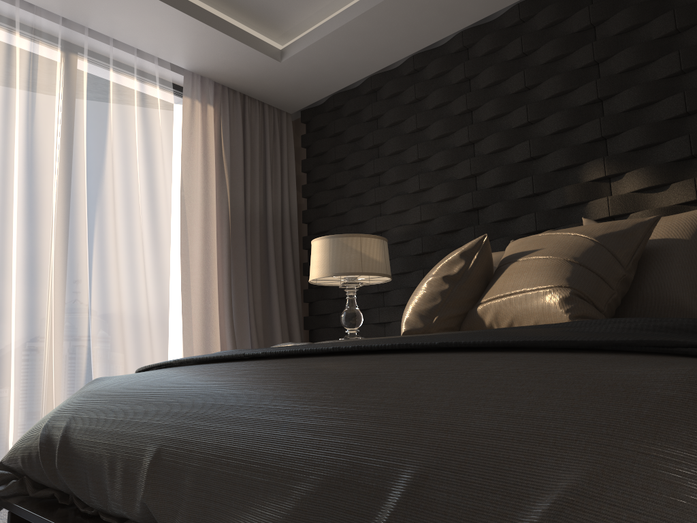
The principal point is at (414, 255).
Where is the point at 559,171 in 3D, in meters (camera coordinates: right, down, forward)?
(0.75, -0.44, 3.09)

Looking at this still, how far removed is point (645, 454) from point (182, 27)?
3.60 metres

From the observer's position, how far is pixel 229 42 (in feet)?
11.9

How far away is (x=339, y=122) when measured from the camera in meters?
4.33

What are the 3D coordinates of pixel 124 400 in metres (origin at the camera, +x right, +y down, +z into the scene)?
(-0.66, 0.33, 1.36)

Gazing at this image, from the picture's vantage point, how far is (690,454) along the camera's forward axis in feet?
1.84

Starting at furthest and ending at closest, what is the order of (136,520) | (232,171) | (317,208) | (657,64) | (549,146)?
(317,208)
(232,171)
(549,146)
(657,64)
(136,520)

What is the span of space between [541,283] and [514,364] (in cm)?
109

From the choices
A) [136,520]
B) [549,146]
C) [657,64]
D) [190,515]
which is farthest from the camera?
[549,146]

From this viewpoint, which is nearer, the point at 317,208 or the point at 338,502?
the point at 338,502

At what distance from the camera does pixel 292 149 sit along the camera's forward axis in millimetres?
4681

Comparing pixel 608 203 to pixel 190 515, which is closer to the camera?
pixel 190 515

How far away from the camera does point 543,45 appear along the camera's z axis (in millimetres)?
3221

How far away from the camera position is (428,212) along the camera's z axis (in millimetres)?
3658

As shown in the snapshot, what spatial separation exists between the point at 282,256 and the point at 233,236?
1.57ft

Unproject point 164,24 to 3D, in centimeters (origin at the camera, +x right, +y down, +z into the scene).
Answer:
(-142, -131, 341)

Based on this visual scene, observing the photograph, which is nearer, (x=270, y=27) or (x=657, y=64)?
(x=657, y=64)

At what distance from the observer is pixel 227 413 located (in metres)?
1.04

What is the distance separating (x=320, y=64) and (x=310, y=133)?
0.72 meters

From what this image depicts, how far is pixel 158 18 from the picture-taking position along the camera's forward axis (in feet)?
11.0

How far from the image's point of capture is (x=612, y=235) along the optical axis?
6.41ft

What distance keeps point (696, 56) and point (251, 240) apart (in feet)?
9.76

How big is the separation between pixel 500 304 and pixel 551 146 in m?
1.43
